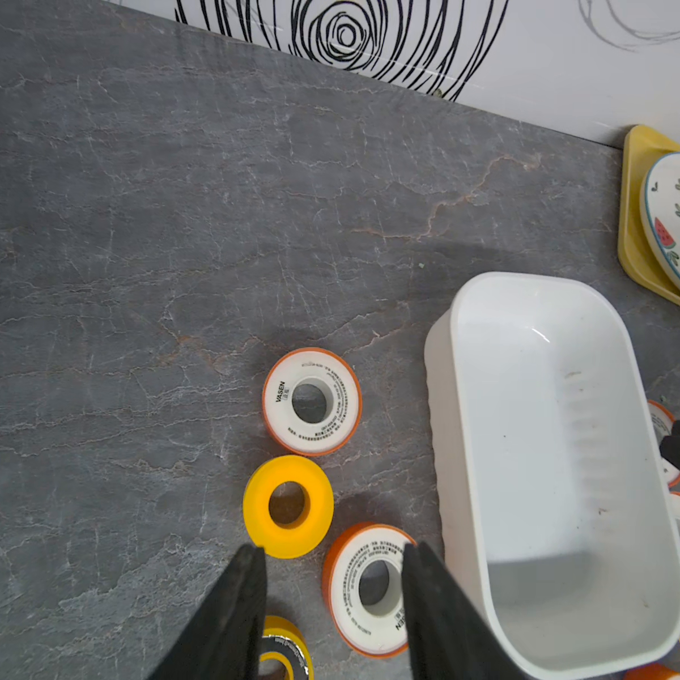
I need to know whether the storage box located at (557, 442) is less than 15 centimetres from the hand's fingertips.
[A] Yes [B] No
B
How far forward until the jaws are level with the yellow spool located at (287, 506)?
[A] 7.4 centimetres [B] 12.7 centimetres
B
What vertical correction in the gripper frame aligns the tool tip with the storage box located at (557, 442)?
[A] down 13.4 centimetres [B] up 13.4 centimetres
A
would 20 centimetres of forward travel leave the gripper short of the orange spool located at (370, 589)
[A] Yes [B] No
B
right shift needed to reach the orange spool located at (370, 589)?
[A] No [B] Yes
B
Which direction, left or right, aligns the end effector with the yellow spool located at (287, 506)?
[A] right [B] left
B
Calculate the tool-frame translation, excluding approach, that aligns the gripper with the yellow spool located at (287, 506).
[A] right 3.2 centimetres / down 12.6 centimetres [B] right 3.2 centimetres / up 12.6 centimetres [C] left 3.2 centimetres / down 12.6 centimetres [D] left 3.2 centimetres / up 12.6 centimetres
C
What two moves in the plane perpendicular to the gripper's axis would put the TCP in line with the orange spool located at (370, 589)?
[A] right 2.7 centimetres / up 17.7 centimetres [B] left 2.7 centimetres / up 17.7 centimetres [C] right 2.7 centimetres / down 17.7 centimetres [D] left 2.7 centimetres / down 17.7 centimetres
C
